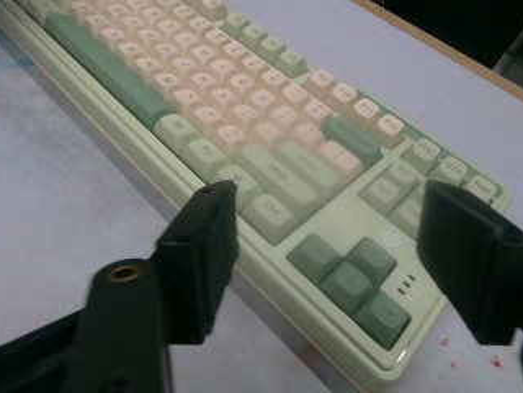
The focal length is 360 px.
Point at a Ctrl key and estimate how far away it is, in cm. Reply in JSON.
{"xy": [268, 216], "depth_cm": 16.3}
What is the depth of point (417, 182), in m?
0.20
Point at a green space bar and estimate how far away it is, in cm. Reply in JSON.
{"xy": [146, 103], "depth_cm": 19.3}
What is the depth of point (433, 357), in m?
0.17
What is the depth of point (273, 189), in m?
0.18
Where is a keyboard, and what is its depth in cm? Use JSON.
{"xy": [213, 102], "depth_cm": 20.9}
